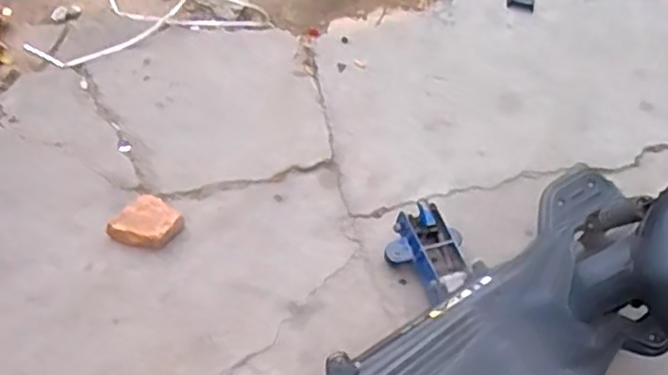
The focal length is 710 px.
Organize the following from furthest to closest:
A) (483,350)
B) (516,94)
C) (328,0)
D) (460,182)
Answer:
1. (328,0)
2. (516,94)
3. (460,182)
4. (483,350)

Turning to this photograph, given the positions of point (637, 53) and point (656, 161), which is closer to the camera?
point (656, 161)

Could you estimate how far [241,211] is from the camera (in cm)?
162.2

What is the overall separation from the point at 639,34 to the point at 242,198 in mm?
1292

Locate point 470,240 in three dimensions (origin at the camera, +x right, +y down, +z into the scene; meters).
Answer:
(0.312, 0.122, 1.615)

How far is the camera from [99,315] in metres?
1.47

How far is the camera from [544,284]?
3.844ft

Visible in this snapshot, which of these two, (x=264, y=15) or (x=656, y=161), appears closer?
(x=656, y=161)

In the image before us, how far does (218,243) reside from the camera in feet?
5.21

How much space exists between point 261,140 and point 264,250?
0.30m

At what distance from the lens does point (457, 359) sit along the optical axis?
1099 mm

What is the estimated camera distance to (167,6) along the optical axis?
2082 mm

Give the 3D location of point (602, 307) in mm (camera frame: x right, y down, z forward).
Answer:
(438, 196, 1152)

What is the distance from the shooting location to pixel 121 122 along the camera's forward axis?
176.6cm

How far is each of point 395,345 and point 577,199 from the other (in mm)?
482

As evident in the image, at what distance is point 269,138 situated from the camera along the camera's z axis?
1.75m

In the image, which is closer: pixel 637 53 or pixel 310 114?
pixel 310 114

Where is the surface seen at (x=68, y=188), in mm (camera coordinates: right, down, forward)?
(-614, 3, 1632)

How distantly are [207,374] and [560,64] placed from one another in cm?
129.9

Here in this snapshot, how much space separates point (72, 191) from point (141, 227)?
0.740 feet

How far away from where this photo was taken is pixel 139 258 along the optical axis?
5.072 ft

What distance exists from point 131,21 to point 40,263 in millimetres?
822

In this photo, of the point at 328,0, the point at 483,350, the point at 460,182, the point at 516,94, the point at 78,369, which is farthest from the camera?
the point at 328,0
